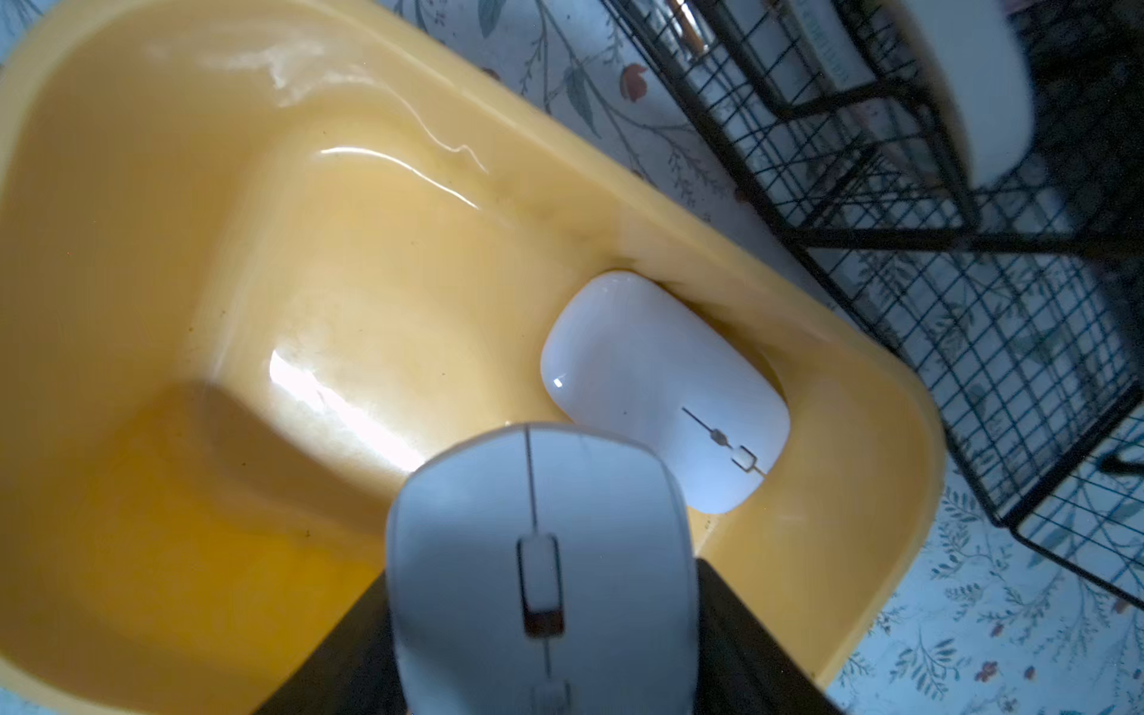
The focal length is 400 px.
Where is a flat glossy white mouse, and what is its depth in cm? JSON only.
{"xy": [661, 391], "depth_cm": 15.0}
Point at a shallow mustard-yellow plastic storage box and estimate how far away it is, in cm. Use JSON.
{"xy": [185, 310], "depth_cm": 12.7}
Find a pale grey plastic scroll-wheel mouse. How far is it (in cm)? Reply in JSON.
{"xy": [539, 557], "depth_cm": 6.8}
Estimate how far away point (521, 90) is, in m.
0.137
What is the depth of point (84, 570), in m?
0.111
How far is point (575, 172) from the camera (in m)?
0.092
